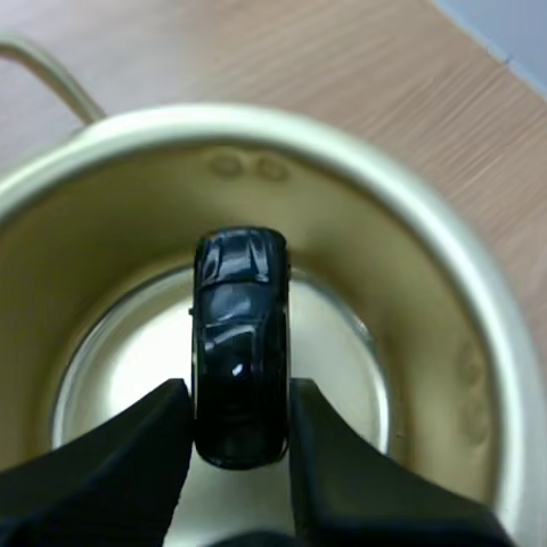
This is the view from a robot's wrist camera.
Q: What width must the gripper clear to close on the small black toy car seen at x=239, y=373?
[A] 0.013 m [B] 0.023 m
A: B
Q: Figure out the length of the small black toy car seen at x=239, y=373.
[A] 0.125 m [B] 0.256 m [C] 0.061 m
A: C
